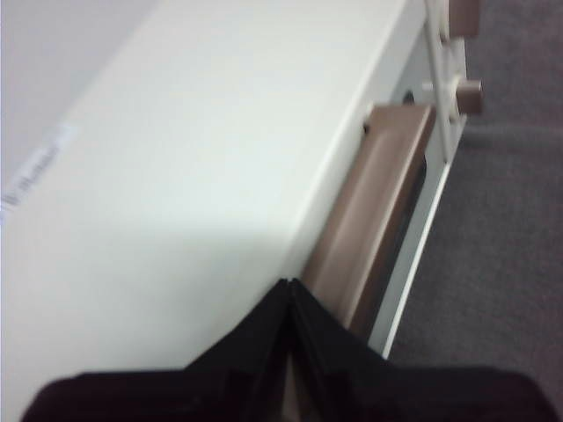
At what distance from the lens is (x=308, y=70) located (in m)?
0.18

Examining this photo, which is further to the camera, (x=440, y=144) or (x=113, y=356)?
(x=440, y=144)

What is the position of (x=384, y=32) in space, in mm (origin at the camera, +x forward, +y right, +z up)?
(182, 44, 82)

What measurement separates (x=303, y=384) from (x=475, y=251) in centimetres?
25.9

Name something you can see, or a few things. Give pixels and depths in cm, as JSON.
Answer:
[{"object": "beige bar handle", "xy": [378, 202], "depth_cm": 15.3}, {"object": "cream Toshiba oven", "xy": [202, 176], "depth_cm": 16.6}]

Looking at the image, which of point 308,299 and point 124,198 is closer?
point 308,299

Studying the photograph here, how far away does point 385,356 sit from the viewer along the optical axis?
29.0 cm

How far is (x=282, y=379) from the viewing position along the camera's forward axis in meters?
0.11

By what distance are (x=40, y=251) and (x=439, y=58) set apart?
9.43 inches

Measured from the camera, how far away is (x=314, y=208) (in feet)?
0.50

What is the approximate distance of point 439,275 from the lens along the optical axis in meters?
0.32

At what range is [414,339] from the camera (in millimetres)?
298

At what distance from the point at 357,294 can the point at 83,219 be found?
0.12 meters

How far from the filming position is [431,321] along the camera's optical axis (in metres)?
0.30

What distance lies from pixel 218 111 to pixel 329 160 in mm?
58

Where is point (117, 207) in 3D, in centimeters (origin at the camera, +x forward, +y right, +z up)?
(16.9, -7.2, 0.2)

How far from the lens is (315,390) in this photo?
81 mm

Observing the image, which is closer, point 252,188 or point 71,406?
point 71,406
